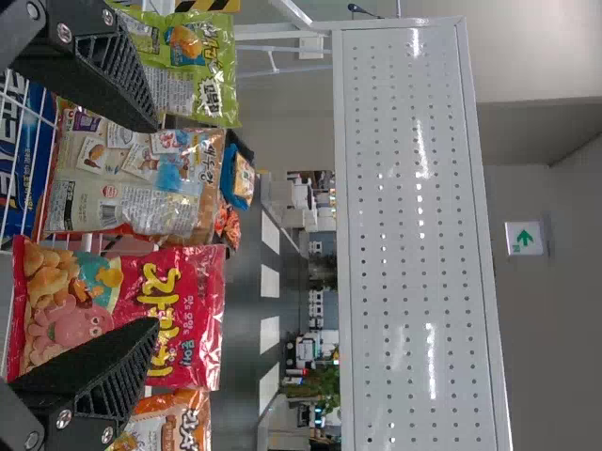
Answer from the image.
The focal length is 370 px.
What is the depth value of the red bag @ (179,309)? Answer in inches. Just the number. 16.8
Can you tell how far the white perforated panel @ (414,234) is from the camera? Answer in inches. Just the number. 18.2
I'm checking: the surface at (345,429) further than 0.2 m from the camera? yes
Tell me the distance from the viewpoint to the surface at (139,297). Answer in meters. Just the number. 0.409
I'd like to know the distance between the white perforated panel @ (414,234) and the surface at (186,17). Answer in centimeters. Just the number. 42.5
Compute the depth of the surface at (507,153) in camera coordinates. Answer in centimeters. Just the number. 214.5
